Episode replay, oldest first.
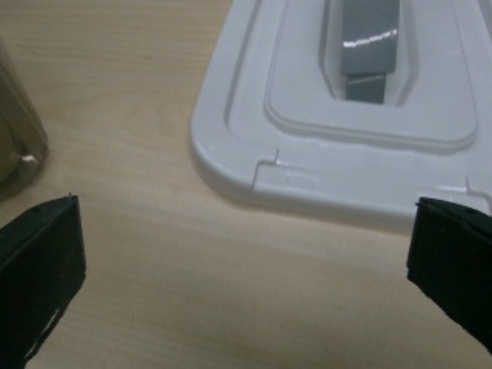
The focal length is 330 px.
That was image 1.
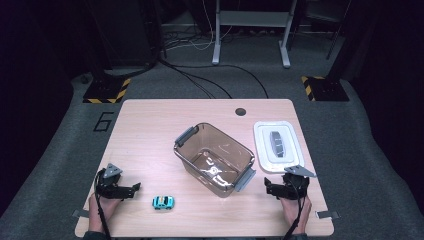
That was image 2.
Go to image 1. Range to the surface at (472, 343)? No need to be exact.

About 12 cm.

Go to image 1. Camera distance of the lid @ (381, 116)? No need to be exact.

About 16 cm.

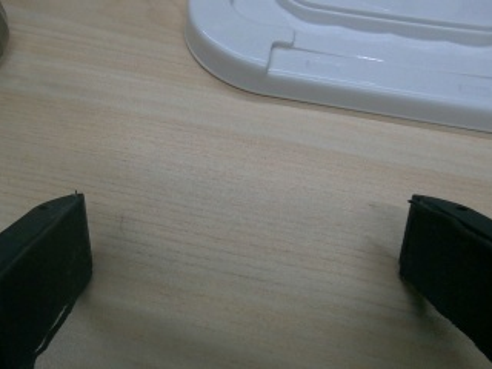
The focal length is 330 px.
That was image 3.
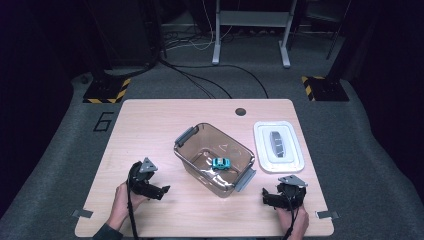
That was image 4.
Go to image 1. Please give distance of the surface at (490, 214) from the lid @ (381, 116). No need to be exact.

About 6 cm.

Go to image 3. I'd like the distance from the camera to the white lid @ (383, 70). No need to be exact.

About 13 cm.

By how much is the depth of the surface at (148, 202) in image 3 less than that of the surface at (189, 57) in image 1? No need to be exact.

10 cm.

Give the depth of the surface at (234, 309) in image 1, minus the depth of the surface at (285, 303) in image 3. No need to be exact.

3 cm.

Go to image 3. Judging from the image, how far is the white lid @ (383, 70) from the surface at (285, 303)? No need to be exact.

About 9 cm.

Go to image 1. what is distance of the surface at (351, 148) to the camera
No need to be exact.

About 16 cm.

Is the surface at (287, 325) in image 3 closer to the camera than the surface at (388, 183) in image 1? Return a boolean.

True

